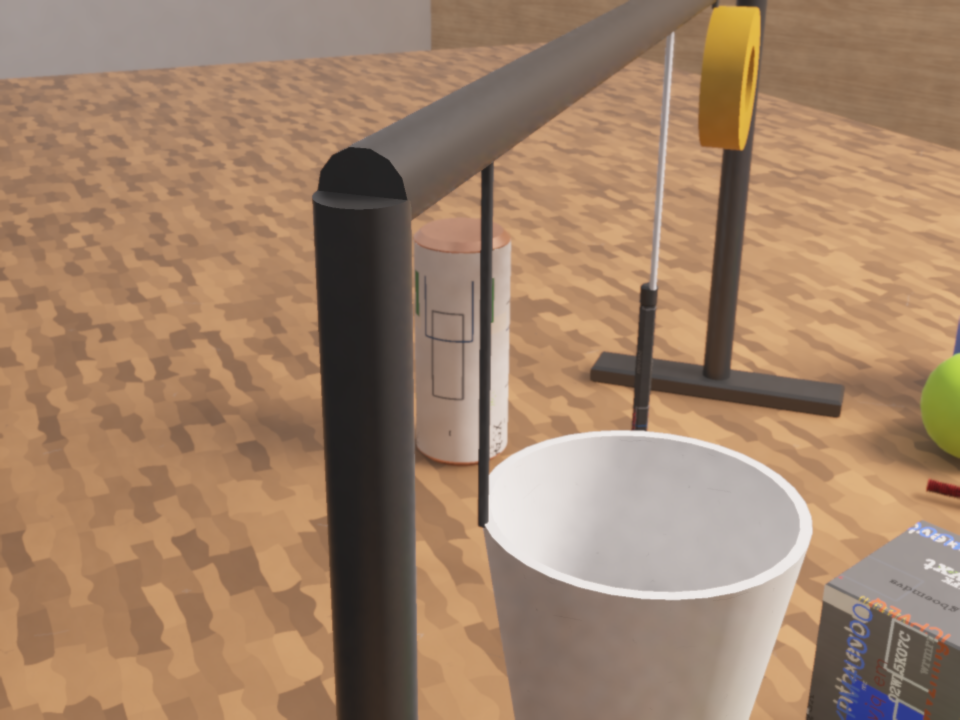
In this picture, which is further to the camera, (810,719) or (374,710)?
(810,719)

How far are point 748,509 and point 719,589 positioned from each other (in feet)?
0.213

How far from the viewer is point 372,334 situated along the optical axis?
8.63 inches

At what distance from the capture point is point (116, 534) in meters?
0.624

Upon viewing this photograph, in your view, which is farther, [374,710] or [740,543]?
[740,543]

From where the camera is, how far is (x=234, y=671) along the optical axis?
20.58 inches

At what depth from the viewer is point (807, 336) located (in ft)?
2.887

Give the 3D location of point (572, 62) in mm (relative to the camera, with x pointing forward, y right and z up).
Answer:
(316, 24, 77)

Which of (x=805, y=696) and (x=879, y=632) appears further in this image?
(x=805, y=696)

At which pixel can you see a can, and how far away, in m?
[458,339], 0.658 m

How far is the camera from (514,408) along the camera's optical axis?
2.510 ft

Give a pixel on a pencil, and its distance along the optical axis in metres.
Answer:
(644,357), 0.528 metres

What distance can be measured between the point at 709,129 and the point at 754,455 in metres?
0.223

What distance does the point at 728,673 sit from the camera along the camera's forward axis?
310 mm

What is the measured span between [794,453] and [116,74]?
4.558ft

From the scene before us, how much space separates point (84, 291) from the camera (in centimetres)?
95.1

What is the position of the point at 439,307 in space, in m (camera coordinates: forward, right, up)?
(0.654, -0.022, 0.028)

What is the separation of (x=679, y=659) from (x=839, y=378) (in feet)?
1.802

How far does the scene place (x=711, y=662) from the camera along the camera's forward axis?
0.304 meters
